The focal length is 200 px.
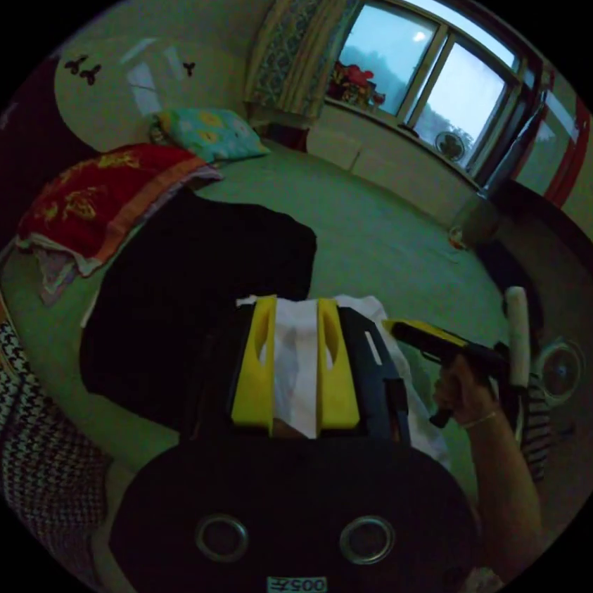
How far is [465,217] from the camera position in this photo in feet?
5.151

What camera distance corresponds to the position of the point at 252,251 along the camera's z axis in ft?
1.373

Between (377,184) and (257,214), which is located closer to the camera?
(257,214)

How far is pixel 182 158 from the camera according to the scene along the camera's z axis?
2.137ft

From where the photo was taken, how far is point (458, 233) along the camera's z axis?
1350 millimetres

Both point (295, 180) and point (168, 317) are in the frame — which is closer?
point (168, 317)

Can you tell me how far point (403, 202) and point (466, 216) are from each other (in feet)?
2.664

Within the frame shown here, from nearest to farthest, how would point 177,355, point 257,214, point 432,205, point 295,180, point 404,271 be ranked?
point 177,355
point 257,214
point 404,271
point 295,180
point 432,205

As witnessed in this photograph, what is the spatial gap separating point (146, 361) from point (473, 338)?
1.039 metres

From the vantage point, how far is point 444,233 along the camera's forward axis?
150.7 cm

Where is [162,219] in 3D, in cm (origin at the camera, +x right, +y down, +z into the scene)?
(-29.3, -17.5, 36.3)

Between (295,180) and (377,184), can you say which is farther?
(377,184)

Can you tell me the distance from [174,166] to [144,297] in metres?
0.655

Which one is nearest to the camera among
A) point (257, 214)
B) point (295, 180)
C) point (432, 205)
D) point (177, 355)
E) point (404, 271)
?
point (177, 355)

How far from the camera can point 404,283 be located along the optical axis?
658mm

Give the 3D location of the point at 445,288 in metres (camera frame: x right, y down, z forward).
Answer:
(0.679, -0.048, 0.752)

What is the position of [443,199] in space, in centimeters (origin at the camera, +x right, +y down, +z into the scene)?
(154.4, -106.5, 162.3)

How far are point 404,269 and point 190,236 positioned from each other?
29.31 inches

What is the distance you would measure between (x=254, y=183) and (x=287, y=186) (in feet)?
0.576

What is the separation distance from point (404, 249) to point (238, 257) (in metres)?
0.817

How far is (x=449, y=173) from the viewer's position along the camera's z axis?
1457 mm

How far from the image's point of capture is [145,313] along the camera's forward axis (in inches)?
11.21

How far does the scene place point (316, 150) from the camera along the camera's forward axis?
1668 mm
